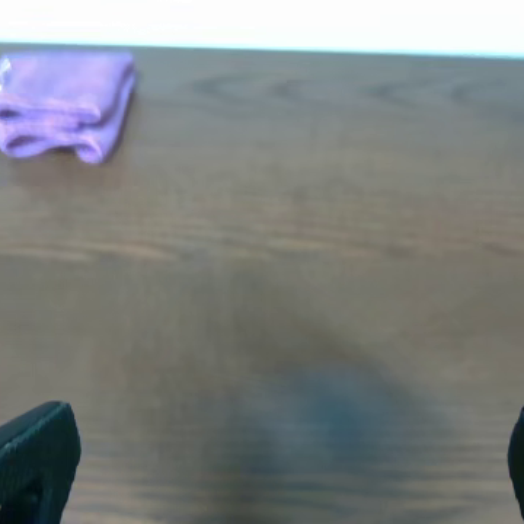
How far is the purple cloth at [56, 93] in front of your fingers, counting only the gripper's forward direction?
roughly 36.4 cm
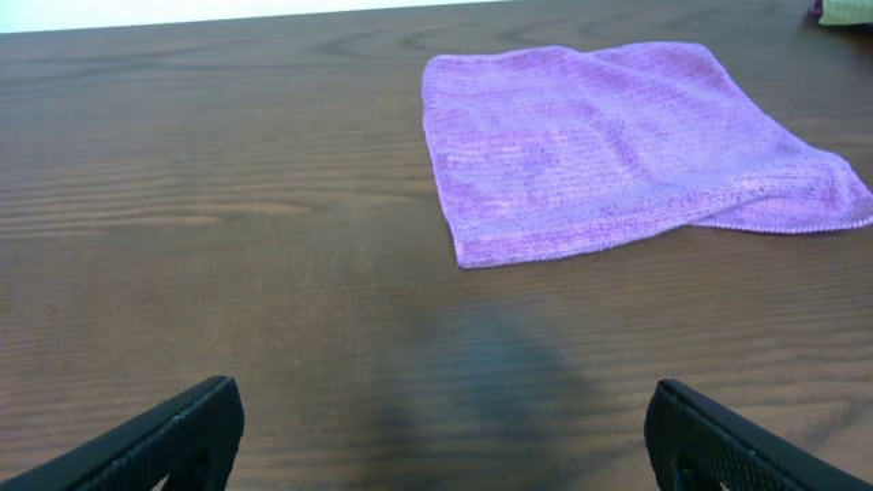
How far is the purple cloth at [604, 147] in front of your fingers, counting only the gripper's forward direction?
roughly 28.1 cm
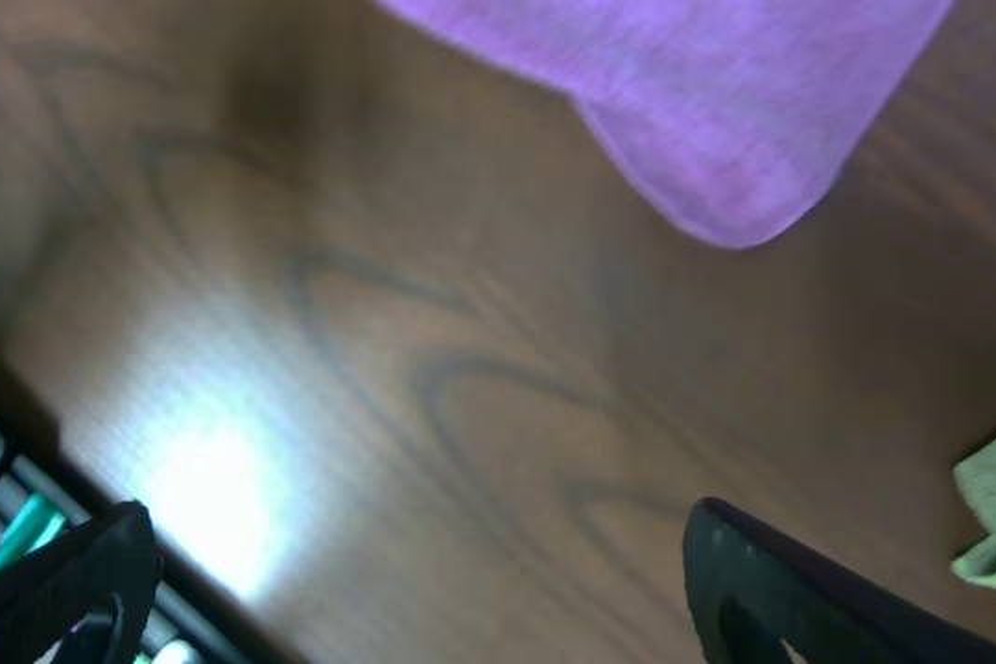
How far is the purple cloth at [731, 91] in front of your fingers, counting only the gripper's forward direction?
roughly 27.1 cm
